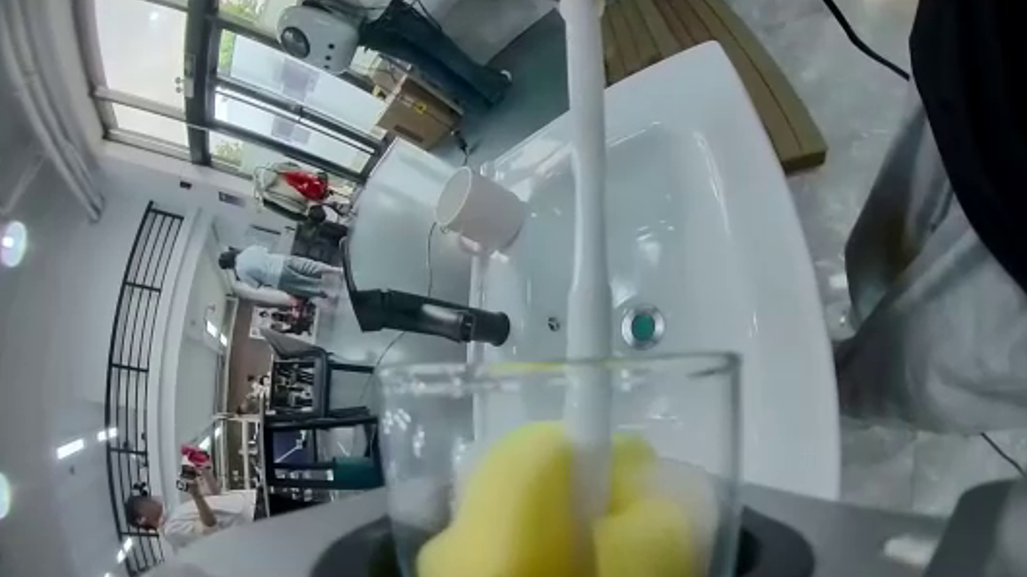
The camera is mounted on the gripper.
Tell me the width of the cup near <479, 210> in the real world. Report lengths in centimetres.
Best guess: 11.0 cm.
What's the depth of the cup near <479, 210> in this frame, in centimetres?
That's 33.3 cm.
